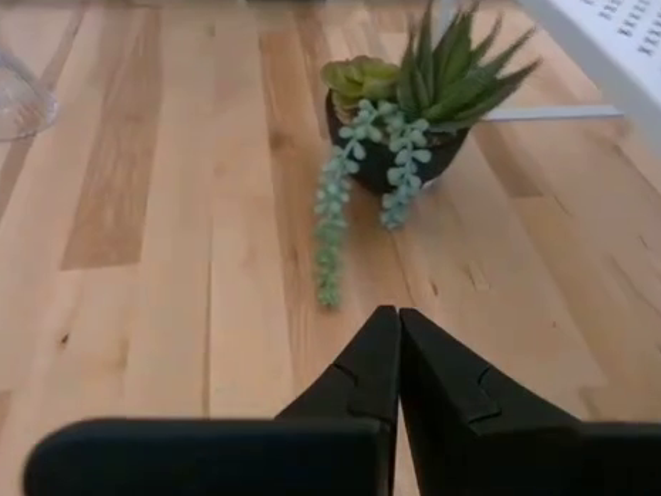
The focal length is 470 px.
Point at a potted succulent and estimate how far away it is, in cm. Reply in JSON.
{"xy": [405, 108], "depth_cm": 28.3}
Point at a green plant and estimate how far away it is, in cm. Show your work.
Position in the image: (454, 87)
Opposite edges: (407, 48), (511, 92)
Size in the image = sqrt((511 - 407)**2 + (92 - 48)**2) = 113 px
Real size ~ 6.8 cm
Distance from the camera = focal length * real size / size in the image = 470 * 6.8 / 113 = 28.3 cm
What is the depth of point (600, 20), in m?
0.20
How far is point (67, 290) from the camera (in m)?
0.27
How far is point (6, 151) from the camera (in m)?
0.34
